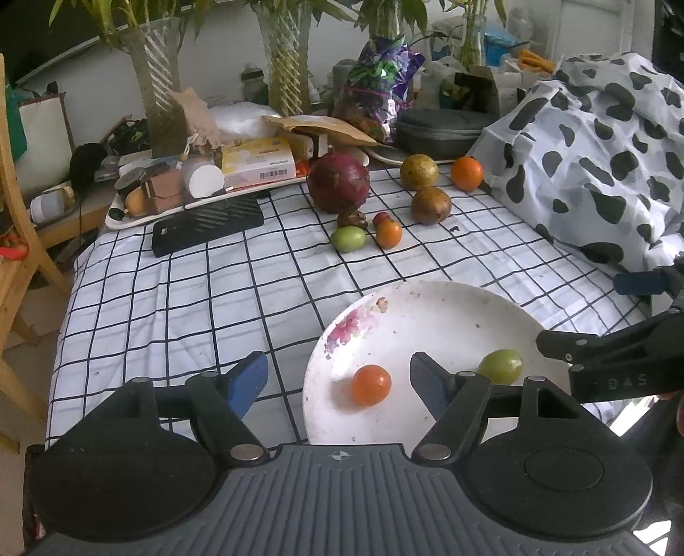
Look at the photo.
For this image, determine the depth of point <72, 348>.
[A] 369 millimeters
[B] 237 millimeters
B
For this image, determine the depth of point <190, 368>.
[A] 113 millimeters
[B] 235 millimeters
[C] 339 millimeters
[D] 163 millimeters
B
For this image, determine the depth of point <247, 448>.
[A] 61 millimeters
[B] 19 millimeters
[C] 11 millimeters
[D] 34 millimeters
A
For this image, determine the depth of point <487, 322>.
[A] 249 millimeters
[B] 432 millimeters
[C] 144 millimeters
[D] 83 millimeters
A
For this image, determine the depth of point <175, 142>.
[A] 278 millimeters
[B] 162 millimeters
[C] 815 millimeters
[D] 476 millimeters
D
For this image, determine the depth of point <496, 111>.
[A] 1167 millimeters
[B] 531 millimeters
B
